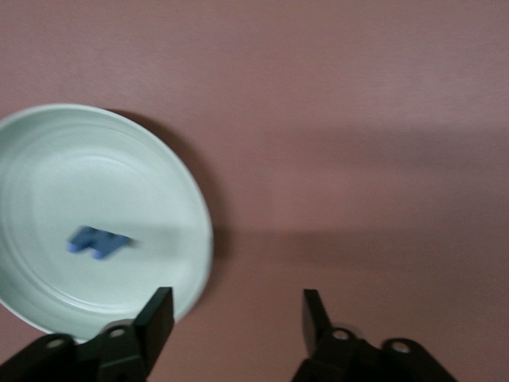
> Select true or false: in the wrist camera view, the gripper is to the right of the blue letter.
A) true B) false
A
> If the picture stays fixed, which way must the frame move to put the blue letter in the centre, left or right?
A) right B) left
B
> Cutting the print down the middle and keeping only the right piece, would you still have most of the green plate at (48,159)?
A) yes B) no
B
